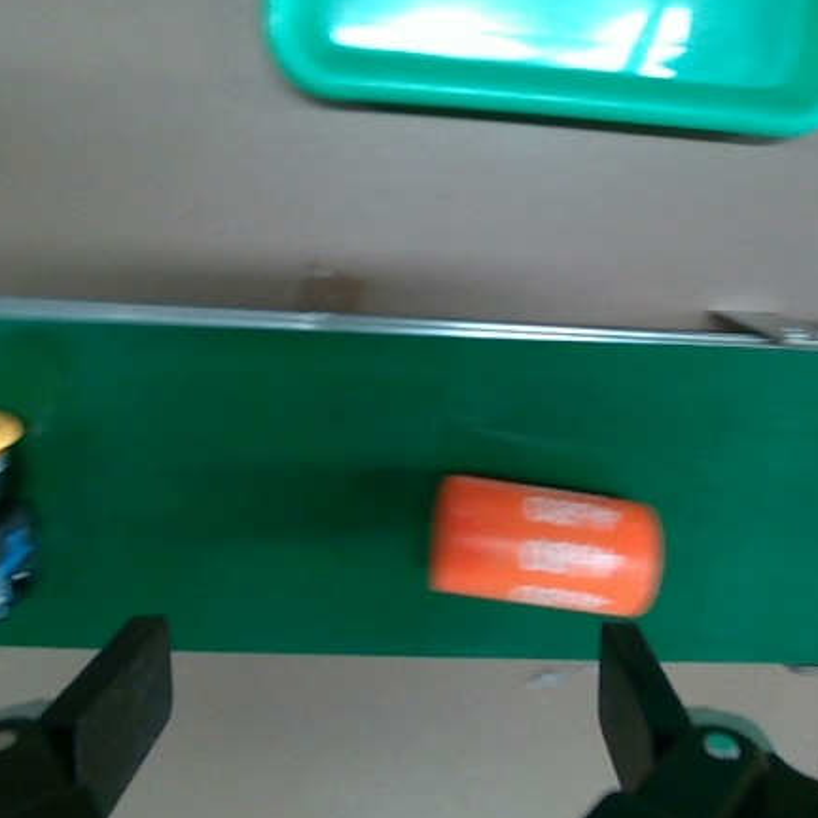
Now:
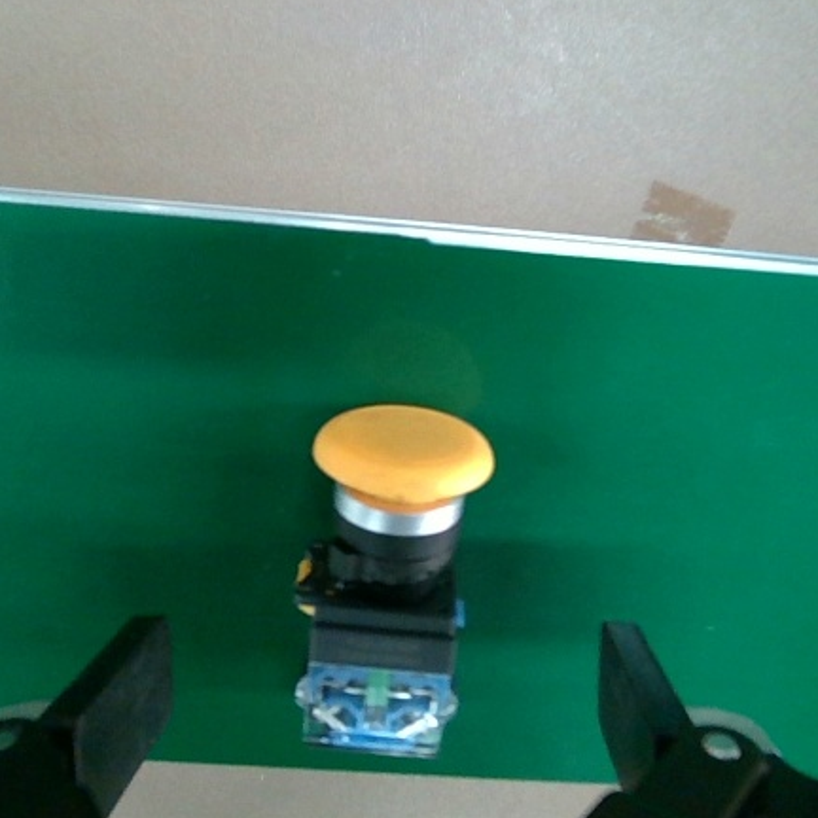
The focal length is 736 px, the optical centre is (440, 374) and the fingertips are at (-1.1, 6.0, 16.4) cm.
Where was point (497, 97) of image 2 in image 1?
[173, 203]
